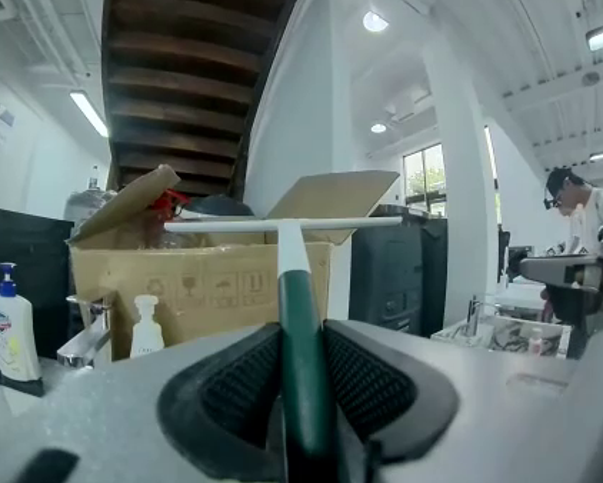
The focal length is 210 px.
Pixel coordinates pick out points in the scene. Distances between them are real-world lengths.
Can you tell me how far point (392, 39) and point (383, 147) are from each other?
11.409 feet

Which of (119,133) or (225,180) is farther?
(225,180)

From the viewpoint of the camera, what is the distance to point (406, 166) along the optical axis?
6136mm

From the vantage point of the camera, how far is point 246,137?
69.41 inches

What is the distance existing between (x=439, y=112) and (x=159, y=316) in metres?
1.714

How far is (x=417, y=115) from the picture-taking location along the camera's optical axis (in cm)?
488.4

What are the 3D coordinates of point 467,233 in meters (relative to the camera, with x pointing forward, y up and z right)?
(1.038, 0.027, 0.924)

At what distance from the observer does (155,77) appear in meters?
1.137

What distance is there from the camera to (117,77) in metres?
1.008

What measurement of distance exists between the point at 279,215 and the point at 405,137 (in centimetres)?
663.0

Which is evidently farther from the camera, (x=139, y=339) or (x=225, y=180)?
(x=225, y=180)

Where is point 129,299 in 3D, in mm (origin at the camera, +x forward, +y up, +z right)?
(313, -108, -299)

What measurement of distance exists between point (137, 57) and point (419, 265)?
233.1 centimetres

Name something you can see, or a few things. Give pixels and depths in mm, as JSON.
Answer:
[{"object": "cardboard box", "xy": [196, 283], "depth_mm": 354}]

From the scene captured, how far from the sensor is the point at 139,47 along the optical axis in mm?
892

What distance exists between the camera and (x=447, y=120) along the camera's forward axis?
1.091 meters

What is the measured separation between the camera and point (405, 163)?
243.78 inches

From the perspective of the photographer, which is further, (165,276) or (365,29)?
(365,29)
